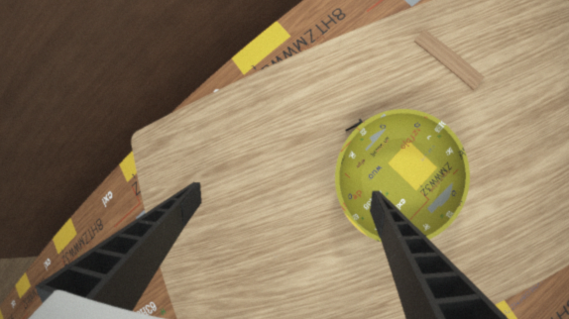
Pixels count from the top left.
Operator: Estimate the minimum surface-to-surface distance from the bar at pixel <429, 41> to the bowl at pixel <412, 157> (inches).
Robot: 2.5
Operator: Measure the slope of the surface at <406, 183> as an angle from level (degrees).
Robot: 0
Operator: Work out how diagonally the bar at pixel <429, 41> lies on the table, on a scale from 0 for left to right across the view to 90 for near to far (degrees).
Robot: 46
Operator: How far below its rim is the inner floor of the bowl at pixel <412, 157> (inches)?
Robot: 1.2
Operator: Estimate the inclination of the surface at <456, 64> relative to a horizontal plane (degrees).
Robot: 1
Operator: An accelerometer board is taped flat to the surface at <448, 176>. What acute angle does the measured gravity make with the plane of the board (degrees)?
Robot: 47
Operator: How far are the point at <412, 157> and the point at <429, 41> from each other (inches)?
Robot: 4.8
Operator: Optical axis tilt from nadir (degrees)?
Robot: 18
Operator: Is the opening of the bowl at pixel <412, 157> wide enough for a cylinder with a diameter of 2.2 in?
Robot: Yes.
